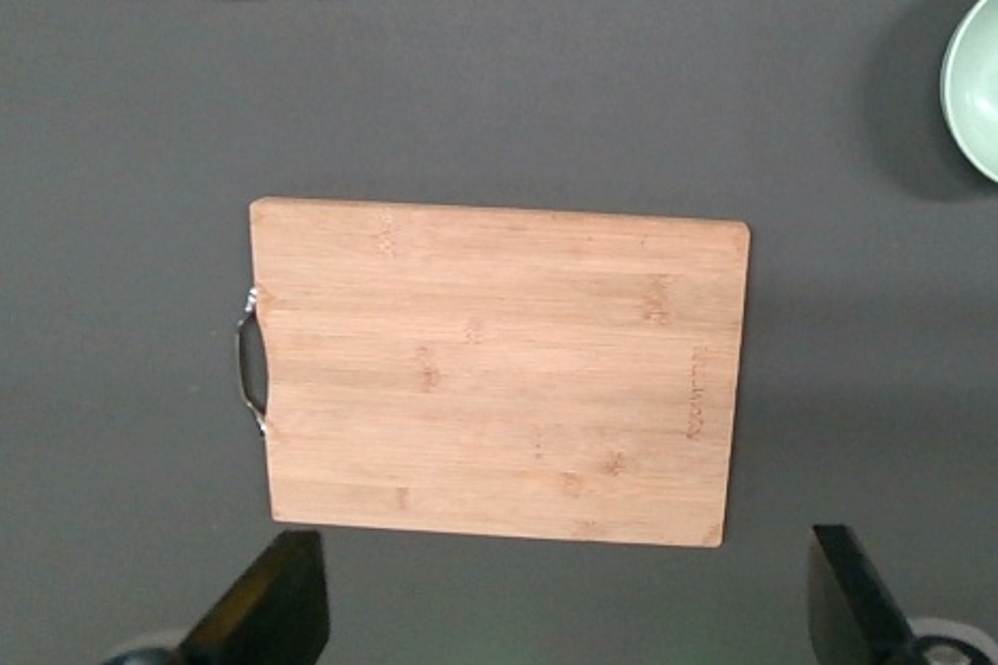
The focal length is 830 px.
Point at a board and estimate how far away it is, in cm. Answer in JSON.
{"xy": [490, 370], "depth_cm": 57.5}
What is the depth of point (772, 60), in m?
0.53
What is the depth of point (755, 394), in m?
0.59
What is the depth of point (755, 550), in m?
0.62
